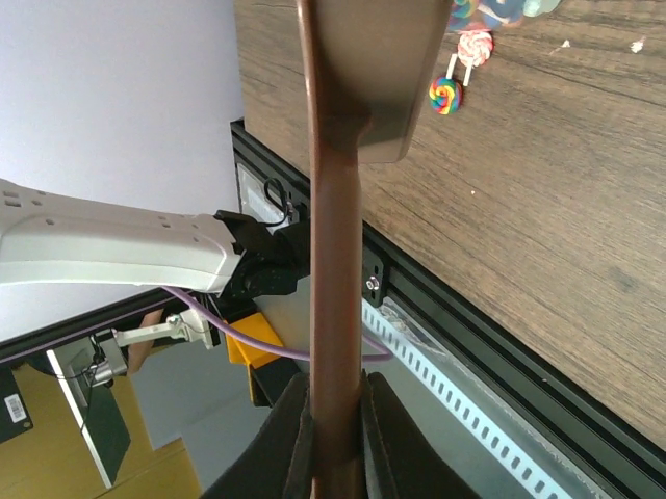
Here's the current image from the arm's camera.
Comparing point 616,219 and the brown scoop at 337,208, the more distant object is point 616,219.
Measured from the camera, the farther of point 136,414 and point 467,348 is point 136,414.
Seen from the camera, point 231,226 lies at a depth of 16 inches.
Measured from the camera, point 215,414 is 124 inches away.
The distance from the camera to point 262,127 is 22 inches.
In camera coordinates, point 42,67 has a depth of 19 inches.
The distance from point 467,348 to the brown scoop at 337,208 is 12 inches.
